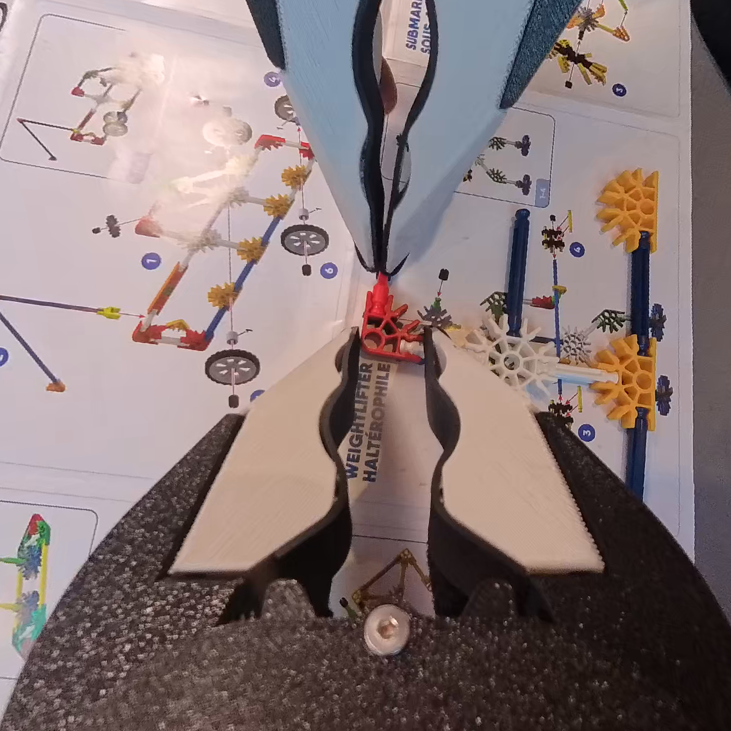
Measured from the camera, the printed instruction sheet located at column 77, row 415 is 147 mm away.
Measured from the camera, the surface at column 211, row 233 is 162 mm away.
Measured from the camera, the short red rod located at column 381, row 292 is 153 mm away.
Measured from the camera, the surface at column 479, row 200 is 168 mm away.
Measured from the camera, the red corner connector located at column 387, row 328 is 155 mm away.
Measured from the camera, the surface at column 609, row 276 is 163 mm away.
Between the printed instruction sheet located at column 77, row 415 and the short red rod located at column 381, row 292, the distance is 115 mm.
